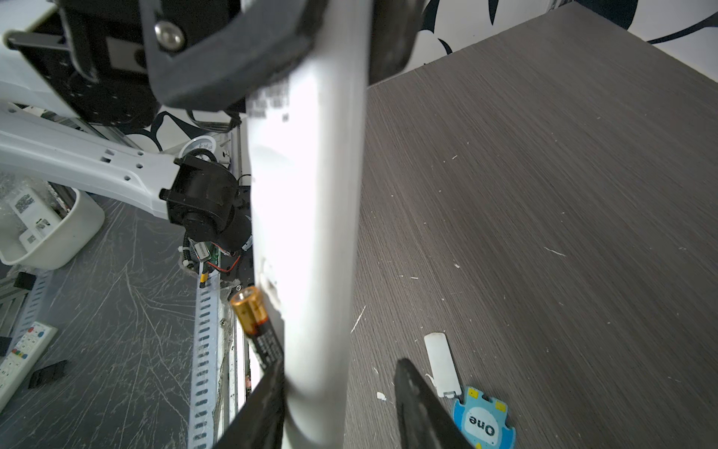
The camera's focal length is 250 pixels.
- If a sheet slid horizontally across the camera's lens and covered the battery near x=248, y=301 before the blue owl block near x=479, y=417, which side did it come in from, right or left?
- left
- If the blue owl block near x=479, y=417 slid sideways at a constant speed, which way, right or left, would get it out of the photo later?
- left
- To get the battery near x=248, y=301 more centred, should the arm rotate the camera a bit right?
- no
